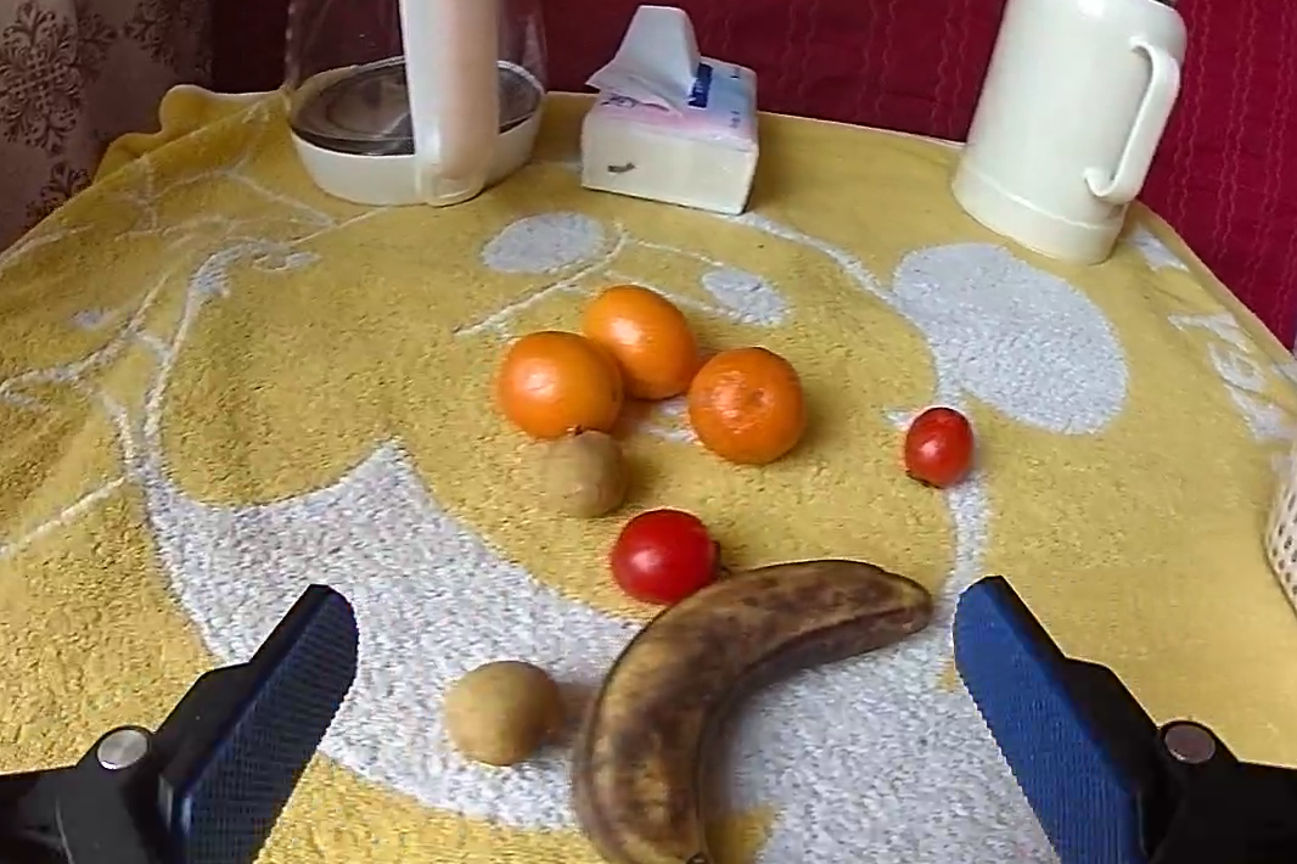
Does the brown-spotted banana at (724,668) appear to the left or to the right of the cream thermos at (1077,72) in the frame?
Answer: Left
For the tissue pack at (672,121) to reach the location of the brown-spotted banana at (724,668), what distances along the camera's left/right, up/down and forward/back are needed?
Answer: Right 0.8 cm, down 20.8 cm, back 20.8 cm
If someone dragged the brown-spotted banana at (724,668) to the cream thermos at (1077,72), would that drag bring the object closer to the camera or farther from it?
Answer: Farther
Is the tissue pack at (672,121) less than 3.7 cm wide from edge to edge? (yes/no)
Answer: No
